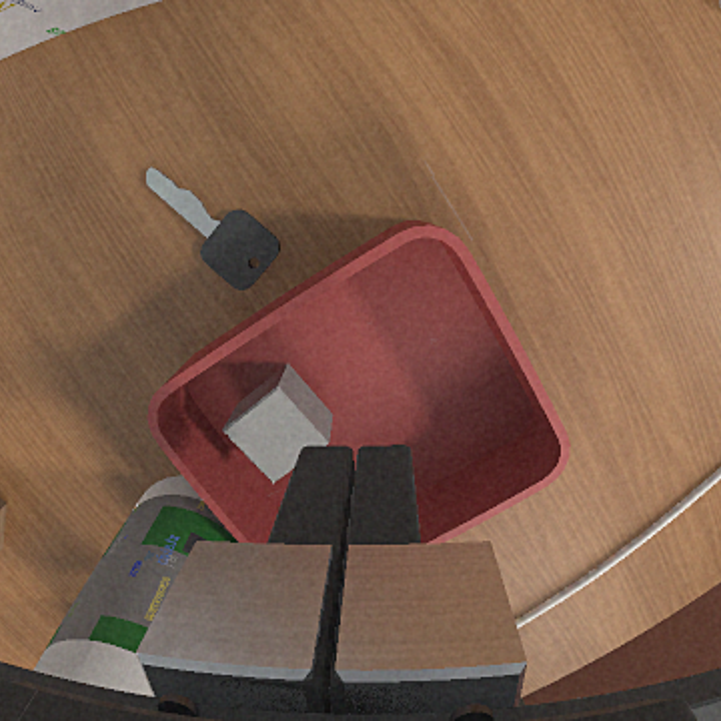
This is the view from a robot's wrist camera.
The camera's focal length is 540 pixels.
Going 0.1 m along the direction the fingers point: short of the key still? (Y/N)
N

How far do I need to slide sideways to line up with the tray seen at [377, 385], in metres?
right: 0.004 m

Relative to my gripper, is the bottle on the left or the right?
left

